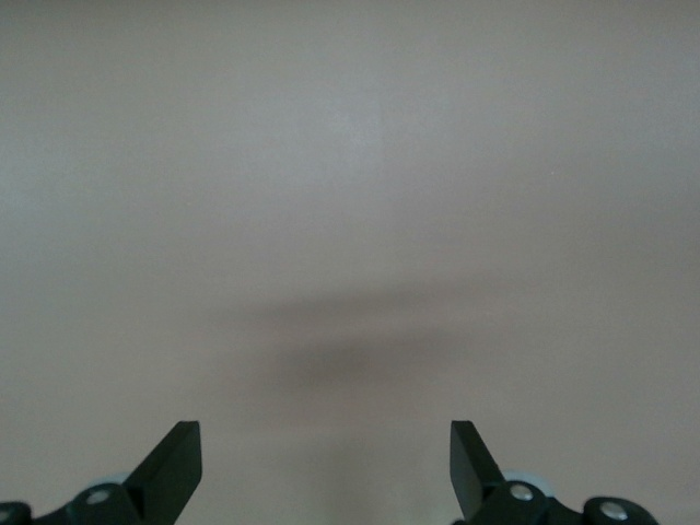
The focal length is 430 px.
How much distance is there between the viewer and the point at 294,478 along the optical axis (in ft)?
2.093

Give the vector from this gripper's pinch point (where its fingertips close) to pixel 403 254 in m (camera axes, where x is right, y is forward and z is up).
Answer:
(0.078, 0.418, 0.080)

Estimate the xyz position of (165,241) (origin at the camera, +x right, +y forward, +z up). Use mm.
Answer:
(-258, 581, 36)

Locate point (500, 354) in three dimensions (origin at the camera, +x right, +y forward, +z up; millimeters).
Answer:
(210, 605, -125)

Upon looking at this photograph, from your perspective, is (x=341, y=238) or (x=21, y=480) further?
(x=21, y=480)

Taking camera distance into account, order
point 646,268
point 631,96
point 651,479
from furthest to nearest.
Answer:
point 651,479 > point 646,268 > point 631,96

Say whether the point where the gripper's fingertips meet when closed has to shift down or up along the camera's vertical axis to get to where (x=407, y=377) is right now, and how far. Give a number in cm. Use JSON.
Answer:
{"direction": "down", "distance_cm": 9.7}

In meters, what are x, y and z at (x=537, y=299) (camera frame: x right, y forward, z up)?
(0.258, 0.591, -0.045)

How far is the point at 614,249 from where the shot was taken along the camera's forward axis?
0.579m

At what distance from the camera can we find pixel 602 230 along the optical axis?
575 millimetres

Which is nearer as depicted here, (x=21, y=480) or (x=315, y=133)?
(x=315, y=133)

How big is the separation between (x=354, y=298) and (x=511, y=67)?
36.5 cm

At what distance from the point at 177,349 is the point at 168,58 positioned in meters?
0.393

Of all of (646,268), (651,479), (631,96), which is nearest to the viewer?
(631,96)

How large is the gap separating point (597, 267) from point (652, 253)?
0.077 m

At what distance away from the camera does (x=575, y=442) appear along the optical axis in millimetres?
625

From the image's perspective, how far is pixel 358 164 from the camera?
1.847ft

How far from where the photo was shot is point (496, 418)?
2.034 feet

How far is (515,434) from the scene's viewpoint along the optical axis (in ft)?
2.047

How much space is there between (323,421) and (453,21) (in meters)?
0.573

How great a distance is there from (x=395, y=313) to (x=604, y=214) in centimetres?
31.4

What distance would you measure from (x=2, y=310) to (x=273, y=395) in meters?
0.404

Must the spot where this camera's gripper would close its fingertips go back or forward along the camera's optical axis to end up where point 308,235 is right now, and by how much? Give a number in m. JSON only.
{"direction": "forward", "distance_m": 0.414}

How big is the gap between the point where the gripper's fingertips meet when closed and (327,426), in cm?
49.1

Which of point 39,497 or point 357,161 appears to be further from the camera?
point 39,497

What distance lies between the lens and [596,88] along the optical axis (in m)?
0.545

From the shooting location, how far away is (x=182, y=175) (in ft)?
1.859
